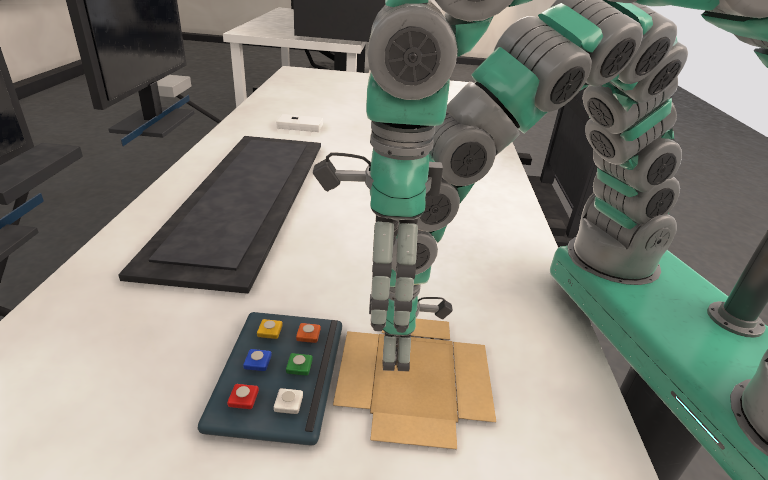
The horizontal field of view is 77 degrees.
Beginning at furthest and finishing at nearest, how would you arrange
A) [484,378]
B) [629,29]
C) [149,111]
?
[149,111] → [484,378] → [629,29]

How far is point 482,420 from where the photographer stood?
756mm

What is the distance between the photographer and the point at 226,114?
4.168m

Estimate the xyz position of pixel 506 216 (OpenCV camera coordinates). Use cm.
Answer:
(34.3, -6.6, 134.4)

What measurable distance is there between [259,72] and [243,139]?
13.778 feet

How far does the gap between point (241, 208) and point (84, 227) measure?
1779mm

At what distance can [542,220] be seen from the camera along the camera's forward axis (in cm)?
133.8

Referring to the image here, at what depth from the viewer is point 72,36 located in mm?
4850

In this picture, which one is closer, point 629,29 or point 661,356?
point 629,29

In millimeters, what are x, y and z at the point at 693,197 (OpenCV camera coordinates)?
(2179, -299, 3376)

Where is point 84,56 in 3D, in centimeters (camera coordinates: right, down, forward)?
(-84.8, -52.0, 135.8)

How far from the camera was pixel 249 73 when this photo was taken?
5.366 meters

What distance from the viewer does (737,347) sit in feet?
2.637

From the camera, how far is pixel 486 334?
0.932 meters

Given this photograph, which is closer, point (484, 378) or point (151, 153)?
point (484, 378)

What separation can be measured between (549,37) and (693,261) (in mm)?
2619

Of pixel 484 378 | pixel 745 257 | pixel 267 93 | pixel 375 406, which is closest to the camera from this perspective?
pixel 375 406

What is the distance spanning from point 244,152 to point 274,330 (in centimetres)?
84.8

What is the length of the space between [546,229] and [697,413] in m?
0.646

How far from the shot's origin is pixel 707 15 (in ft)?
1.346

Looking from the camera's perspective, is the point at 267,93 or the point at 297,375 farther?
the point at 267,93

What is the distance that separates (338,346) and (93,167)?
2.965 metres

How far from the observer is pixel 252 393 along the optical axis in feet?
2.402
